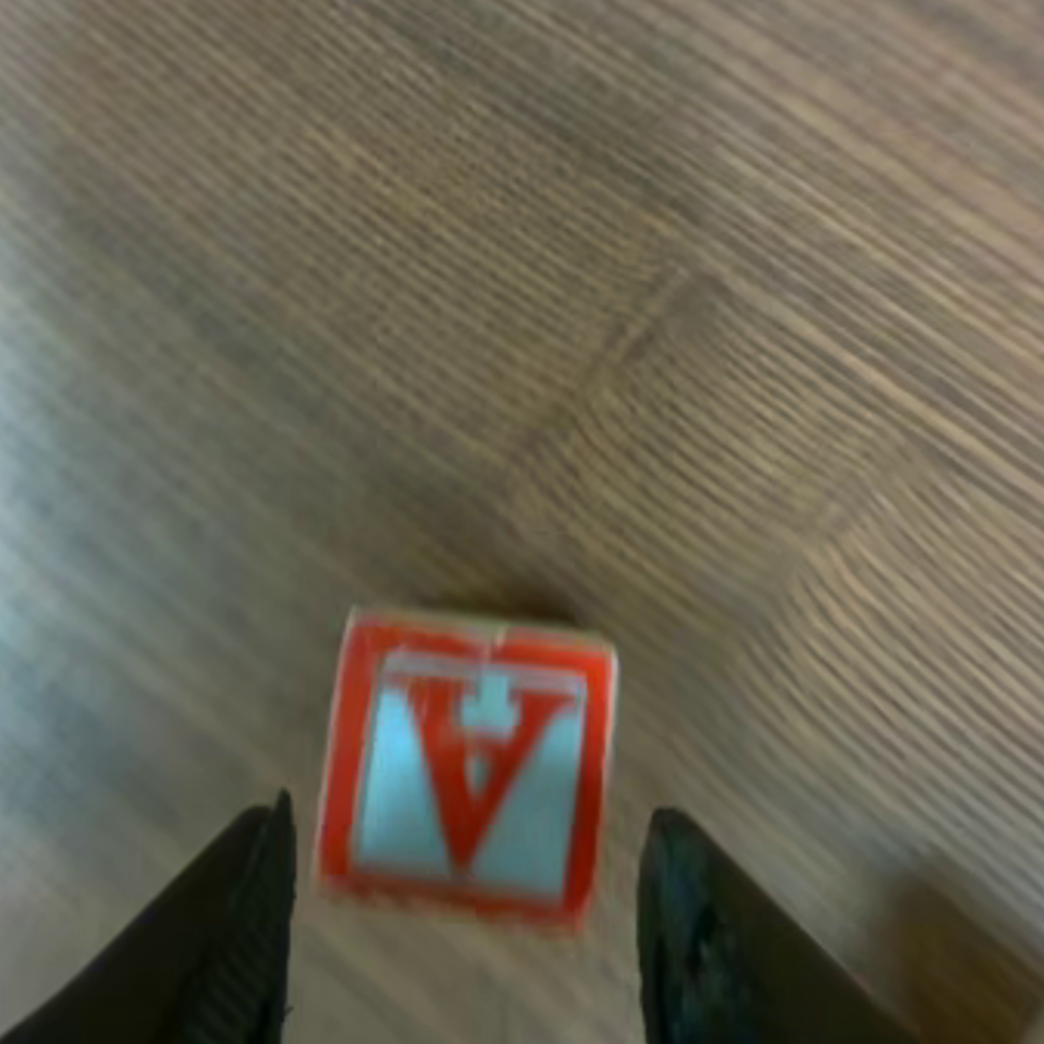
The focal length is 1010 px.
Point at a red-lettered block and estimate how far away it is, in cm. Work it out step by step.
Pixel: (471, 708)
Endpoints: (449, 904), (485, 622)
Apparent size = sqrt((485 - 449)^2 + (904 - 622)^2) = 284 px
Physical size: about 3.0 cm
Distance = focal length * physical size / apparent size = 1010 * 3.0 / 284 = 10.7 cm
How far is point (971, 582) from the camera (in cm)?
13.3
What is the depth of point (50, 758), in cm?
13.8
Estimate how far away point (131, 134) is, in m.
0.15
